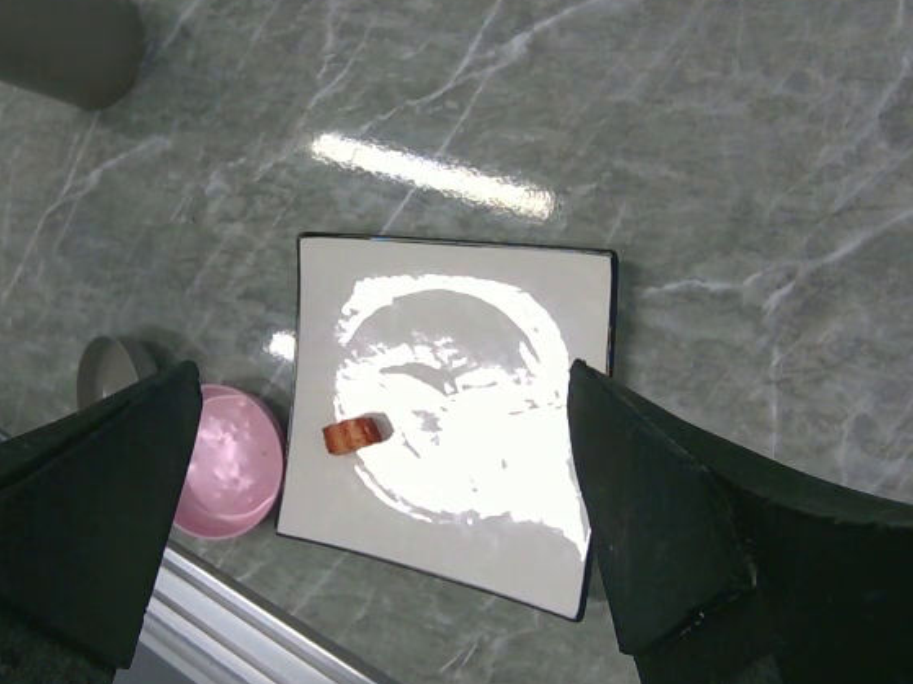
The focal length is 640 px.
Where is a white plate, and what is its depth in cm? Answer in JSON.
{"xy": [446, 342], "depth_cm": 41.2}
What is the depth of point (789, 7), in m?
0.347
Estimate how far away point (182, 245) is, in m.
0.522
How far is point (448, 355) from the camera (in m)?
0.412
